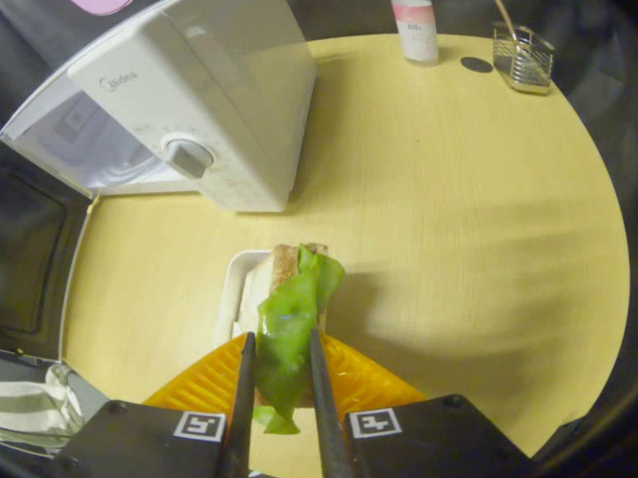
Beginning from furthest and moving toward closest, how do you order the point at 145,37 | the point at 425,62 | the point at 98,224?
the point at 98,224 > the point at 425,62 > the point at 145,37

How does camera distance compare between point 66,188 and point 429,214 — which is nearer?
point 429,214

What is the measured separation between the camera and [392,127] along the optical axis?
0.994ft

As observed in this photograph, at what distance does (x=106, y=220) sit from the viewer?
14.89 inches

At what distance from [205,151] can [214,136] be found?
0.063 ft

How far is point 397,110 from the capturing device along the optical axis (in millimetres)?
311

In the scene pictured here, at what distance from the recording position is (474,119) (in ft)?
0.913

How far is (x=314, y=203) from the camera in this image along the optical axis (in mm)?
289

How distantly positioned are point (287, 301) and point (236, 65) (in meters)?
0.185

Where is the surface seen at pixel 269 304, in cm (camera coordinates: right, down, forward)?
(-2.4, 3.7, 13.5)

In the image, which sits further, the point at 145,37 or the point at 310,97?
the point at 310,97

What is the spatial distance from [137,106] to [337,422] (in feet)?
0.707

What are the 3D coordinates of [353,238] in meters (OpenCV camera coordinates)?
(0.033, -0.001, 0.264)

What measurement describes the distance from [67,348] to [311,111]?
0.581 metres

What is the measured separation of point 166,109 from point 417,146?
25.0 cm

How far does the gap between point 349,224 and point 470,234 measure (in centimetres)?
11.7

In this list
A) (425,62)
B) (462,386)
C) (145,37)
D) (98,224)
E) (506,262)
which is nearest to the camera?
(145,37)

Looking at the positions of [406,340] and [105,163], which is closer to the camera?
[406,340]

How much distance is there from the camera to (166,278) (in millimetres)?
300

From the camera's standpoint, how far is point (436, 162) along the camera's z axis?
0.271 meters

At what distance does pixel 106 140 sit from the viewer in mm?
379

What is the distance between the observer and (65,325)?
319mm

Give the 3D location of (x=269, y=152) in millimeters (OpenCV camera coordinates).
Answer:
(-41, -84, 229)
